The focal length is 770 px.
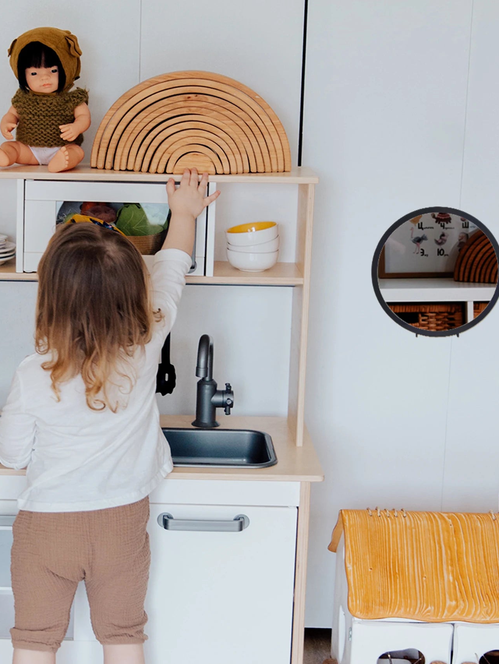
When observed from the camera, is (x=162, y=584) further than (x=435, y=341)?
No

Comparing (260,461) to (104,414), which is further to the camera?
(260,461)

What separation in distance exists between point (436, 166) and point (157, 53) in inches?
34.6

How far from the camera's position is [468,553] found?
2.05 meters

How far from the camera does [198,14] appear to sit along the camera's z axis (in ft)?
7.18

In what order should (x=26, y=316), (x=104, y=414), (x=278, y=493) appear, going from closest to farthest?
(x=104, y=414)
(x=278, y=493)
(x=26, y=316)

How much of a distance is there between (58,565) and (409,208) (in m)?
1.41

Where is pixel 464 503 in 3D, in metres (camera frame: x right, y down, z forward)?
(0.68, 0.55, 2.44)

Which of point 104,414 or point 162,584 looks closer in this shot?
point 104,414

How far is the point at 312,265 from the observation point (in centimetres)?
232

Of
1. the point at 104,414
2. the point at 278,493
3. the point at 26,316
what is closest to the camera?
the point at 104,414

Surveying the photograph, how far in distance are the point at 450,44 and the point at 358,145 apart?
15.2 inches

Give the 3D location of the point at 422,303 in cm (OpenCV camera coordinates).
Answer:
(53, -9, 235)

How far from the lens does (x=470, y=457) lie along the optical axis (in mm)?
2425

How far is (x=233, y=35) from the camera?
2.20 metres

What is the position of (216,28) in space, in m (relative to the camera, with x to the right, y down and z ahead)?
(-0.10, -0.87, 2.20)

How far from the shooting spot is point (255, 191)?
7.51ft

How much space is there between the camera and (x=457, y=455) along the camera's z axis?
242 centimetres

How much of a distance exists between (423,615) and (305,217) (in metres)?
1.08

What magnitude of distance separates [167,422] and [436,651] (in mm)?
959

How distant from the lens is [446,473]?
7.97 feet

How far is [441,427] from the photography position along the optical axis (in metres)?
2.41

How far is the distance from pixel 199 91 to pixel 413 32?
681 millimetres
